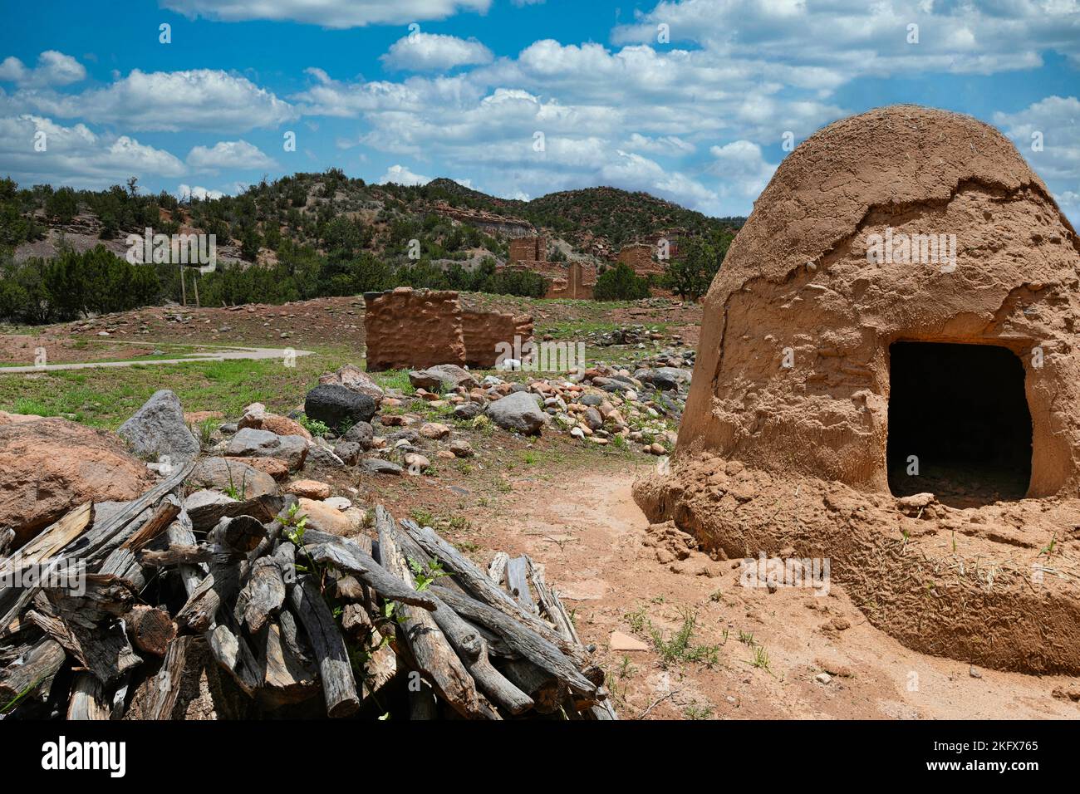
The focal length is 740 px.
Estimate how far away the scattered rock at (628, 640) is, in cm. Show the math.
Edge pixels: (609, 645), (649, 646)
Actual size ≈ 25.0 cm
Size in the image = sqrt((649 - 609)^2 + (646 - 645)^2) = 40 px
Distance = focal length * actual size / size in the image = 740 * 25.0 / 40 = 462.5 cm
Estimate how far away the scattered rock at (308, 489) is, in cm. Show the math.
Edge pixels: (287, 485), (330, 494)
Actual size ≈ 38.3 cm
Size in the image = sqrt((330 - 287)^2 + (494 - 485)^2) = 44 px
Distance = focal length * actual size / size in the image = 740 * 38.3 / 44 = 644.1 cm
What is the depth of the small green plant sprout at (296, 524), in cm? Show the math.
Edge pixels: (294, 502), (297, 546)
Actual size ≈ 23.4 cm
Size in the image = sqrt((297 - 294)^2 + (546 - 502)^2) = 44 px
Distance = focal length * actual size / size in the image = 740 * 23.4 / 44 = 393.5 cm
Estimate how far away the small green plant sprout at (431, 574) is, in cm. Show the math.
Edge pixels: (407, 559), (450, 581)
Actual size ≈ 27.0 cm
Size in the image = sqrt((450 - 407)^2 + (581 - 559)^2) = 48 px
Distance = focal length * actual size / size in the image = 740 * 27.0 / 48 = 416.2 cm
